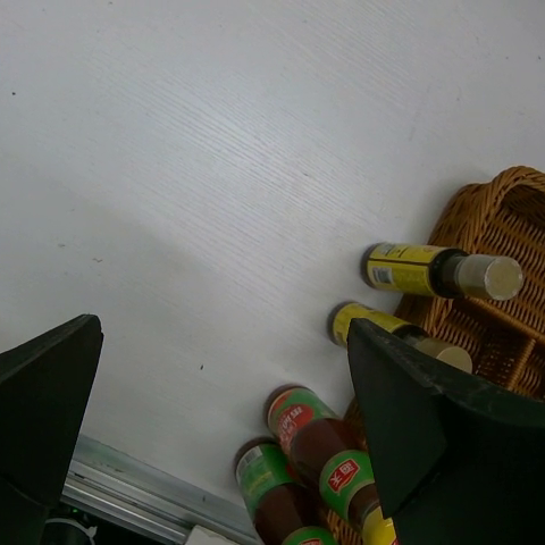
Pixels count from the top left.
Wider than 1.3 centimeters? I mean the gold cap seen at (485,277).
Yes
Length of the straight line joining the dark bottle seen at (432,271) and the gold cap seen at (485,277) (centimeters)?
Roughly 4.8 centimeters
